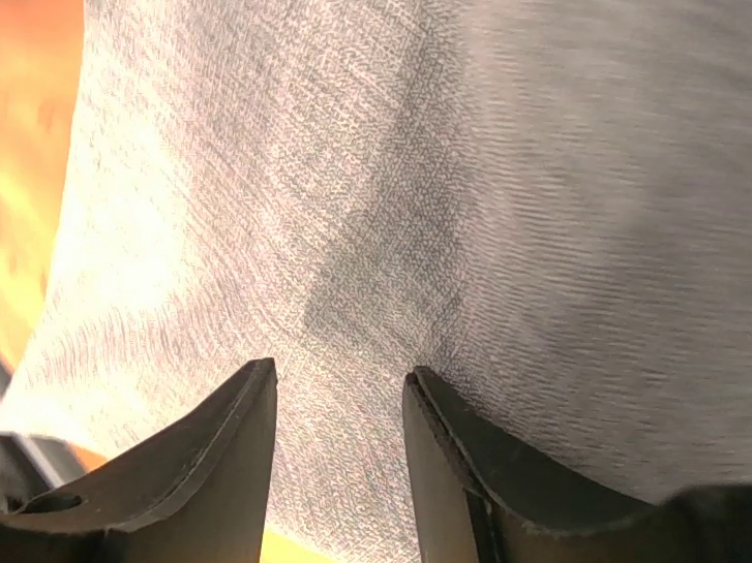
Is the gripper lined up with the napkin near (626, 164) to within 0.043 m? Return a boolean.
False
